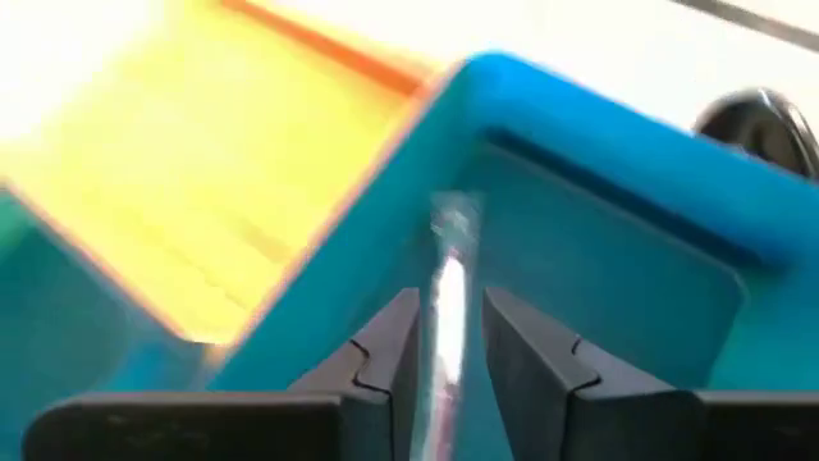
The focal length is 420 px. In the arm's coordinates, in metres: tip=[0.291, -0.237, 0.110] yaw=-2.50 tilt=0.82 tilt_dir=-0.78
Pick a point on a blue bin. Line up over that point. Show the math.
Blue bin: pixel (649, 236)
Going straight down, the gripper lands at: (473, 360)
Error right in the picture ≈ 0.097 m
Error up in the picture ≈ 0.063 m
Picture right, in the arm's axes = (cos(yaw), sin(yaw)) = (cos(-2.50), sin(-2.50)) = (-0.801, -0.598)
Picture up, in the arm's axes = (-sin(yaw), cos(yaw)) = (0.598, -0.801)
Move = error right × picture right + error up × picture up = 0.097 × (-0.801, -0.598) + 0.063 × (0.598, -0.801) = (-0.040, -0.108) m
Target = tip + move = (0.291, -0.237) + (-0.040, -0.108) = (0.251, -0.345) m
Distance to move = √((-0.040)² + (-0.108)²) = 0.115 m
Lined up to begin with (within 0.02 m)? 0.115 ≥ 0.02, so no
